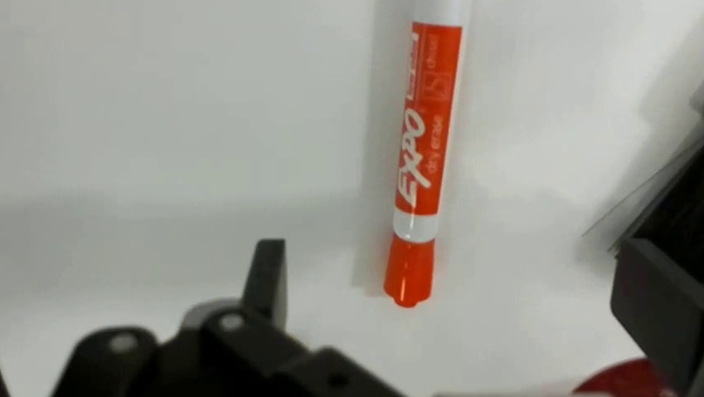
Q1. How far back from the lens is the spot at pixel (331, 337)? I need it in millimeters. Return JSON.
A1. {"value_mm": 252}

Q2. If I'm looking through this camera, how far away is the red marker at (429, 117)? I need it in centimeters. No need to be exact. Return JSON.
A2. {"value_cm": 20}

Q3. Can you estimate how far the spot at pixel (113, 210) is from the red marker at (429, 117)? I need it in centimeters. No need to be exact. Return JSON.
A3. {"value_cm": 12}

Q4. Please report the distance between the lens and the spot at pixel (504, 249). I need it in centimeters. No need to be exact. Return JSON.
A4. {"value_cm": 24}

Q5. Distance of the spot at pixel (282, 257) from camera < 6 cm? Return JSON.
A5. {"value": false}

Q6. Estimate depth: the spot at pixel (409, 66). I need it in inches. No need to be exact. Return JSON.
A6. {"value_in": 8}

